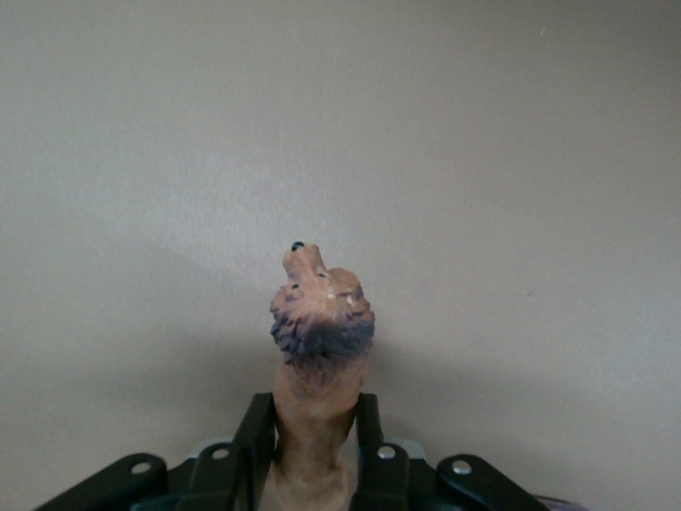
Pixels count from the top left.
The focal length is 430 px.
Operator: What is the depth separation between the point at (108, 473) and the point at (193, 214), the farther of the two? Tell me briefly.
Robot: By about 9.5 centimeters.
Operator: Estimate how far from the lens the lion statue near (321, 321) is. Tell me briefly.
Robot: 11.7 centimeters from the camera.
Operator: Tell me how far into the scene the point at (116, 84) sits, measured from the camera. Tell me briefly.
Robot: That's 20.4 centimeters.
